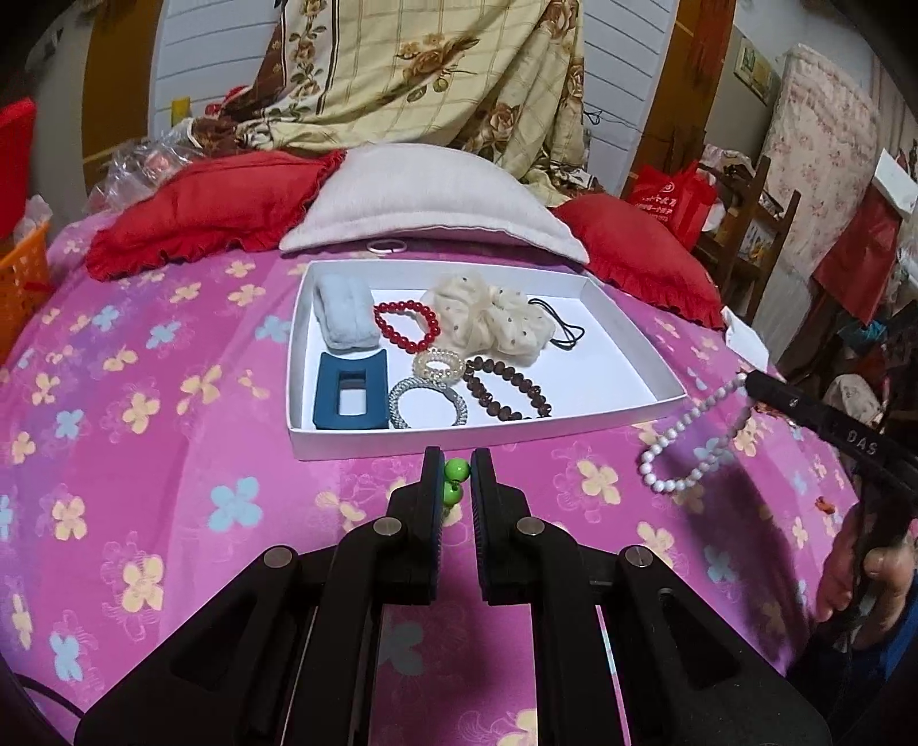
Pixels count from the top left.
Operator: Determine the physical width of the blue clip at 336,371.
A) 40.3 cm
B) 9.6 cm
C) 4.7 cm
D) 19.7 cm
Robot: C
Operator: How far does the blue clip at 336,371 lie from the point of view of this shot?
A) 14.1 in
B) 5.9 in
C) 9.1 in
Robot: C
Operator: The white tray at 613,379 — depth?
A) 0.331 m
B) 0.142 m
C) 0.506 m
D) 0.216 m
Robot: A
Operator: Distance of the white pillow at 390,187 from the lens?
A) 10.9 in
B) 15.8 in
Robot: B
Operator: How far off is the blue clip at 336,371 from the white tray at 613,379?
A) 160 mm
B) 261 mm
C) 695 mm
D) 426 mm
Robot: B
